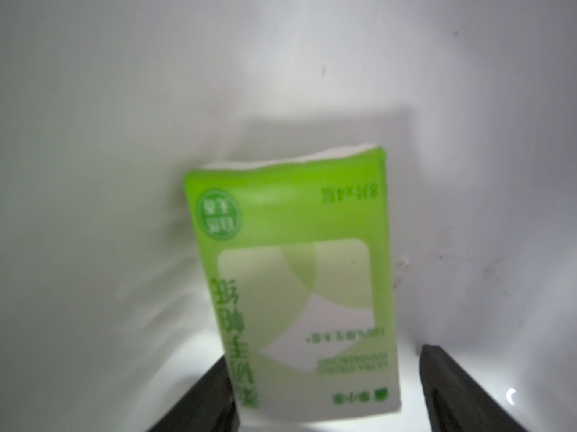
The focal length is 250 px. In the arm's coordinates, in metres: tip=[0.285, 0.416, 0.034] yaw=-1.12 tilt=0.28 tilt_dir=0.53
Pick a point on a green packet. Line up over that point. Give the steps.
Green packet: pixel (291, 222)
Going straight down, the gripper lands at: (335, 364)
Offset right in the image ~ -0.013 m
Offset up in the image ~ 0.055 m
Image right, in the arm's axes = (cos(yaw), sin(yaw)) = (cos(-1.12), sin(-1.12)) = (0.436, -0.900)
Image up, in the arm's axes = (-sin(yaw), cos(yaw)) = (0.900, 0.436)
Move = offset right * image right + offset up * image up = -0.013 * (0.436, -0.900) + 0.055 * (0.900, 0.436) = (0.044, 0.036) m
New position = tip + move = (0.285, 0.416) + (0.044, 0.036) = (0.329, 0.452) m
Distance to move = sqrt(0.044**2 + 0.036**2) = 0.057 m
Lined up before moving (within 0.02 m)? 0.057 >= 0.02, so no
